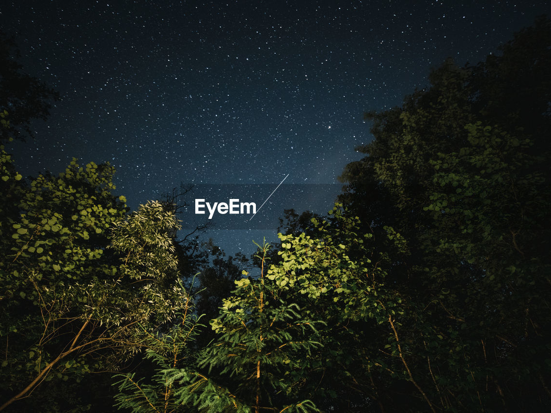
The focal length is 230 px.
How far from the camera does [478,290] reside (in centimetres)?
646

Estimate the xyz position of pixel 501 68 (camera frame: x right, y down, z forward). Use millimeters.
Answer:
(7024, -4290, 7090)

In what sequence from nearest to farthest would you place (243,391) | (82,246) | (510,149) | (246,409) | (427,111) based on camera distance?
1. (246,409)
2. (243,391)
3. (510,149)
4. (82,246)
5. (427,111)

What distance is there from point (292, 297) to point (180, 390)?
3.05 meters

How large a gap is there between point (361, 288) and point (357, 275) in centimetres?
29

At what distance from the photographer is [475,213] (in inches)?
185

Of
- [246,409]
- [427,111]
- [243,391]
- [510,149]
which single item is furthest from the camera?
[427,111]

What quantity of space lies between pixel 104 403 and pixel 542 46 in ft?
69.9

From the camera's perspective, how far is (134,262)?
7447 mm

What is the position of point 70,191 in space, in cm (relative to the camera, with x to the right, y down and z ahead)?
(-546, -39, 597)

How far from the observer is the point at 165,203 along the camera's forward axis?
45.9 feet

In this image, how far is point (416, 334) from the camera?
5512mm

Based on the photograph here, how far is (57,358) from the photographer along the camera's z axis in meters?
5.17

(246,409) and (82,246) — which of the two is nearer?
(246,409)

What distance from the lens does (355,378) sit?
214 inches

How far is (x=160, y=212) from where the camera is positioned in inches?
291

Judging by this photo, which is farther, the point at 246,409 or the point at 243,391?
the point at 243,391

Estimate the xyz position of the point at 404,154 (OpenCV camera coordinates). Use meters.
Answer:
(5.41, -2.17, 9.51)

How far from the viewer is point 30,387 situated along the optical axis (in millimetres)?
4897

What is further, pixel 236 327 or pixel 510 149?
pixel 510 149

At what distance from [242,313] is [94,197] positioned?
5620 millimetres

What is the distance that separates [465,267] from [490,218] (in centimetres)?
576

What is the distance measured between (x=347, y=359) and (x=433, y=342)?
1.63 metres
